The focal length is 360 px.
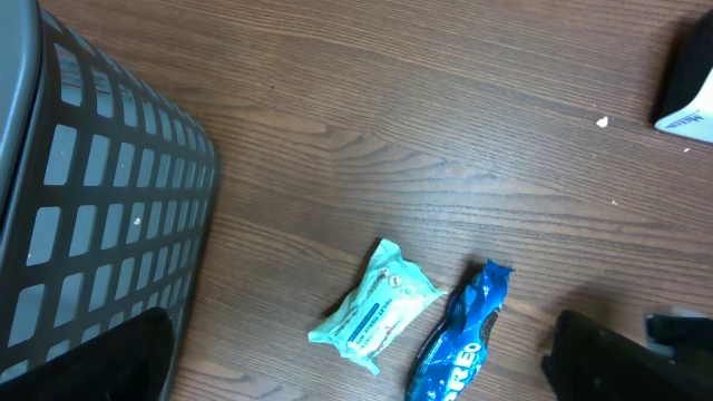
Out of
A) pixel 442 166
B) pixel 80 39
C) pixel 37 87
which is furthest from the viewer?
pixel 442 166

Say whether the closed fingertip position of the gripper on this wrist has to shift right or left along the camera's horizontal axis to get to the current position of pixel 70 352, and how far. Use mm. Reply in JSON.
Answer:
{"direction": "left", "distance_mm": 54}

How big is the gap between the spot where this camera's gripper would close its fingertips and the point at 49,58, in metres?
0.167

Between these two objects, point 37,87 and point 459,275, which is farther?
point 459,275

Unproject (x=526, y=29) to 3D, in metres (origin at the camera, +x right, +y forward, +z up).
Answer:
(0.179, 0.382, 0.184)

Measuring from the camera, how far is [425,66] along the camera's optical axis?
38.6 centimetres

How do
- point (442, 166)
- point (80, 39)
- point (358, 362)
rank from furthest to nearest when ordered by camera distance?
point (442, 166), point (358, 362), point (80, 39)

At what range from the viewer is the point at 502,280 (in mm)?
354

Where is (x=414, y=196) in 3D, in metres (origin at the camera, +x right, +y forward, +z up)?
(0.060, 0.388, 0.005)

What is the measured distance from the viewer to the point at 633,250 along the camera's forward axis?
38.0 cm

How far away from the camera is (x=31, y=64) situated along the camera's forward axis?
13.8 centimetres

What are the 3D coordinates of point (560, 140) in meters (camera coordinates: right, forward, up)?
(0.215, 0.382, 0.065)

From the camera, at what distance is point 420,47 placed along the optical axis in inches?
15.21

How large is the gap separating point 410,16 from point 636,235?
336 millimetres

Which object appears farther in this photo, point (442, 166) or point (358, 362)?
point (442, 166)

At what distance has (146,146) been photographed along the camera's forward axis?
22.8cm

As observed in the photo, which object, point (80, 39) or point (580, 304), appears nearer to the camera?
point (80, 39)

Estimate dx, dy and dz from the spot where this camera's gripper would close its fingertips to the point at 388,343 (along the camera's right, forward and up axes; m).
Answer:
(0.030, 0.258, -0.105)

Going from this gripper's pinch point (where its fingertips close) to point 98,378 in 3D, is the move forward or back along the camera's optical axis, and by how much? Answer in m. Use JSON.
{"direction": "back", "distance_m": 0.028}

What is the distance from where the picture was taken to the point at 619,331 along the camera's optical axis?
383 mm

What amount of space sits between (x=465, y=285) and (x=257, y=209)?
0.782ft

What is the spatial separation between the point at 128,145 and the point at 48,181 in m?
0.058

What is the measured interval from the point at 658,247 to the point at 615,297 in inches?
2.75

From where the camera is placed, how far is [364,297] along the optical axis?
14.10 inches

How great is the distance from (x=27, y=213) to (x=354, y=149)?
28.2 centimetres

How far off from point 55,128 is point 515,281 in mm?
396

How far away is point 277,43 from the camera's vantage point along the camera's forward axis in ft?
1.284
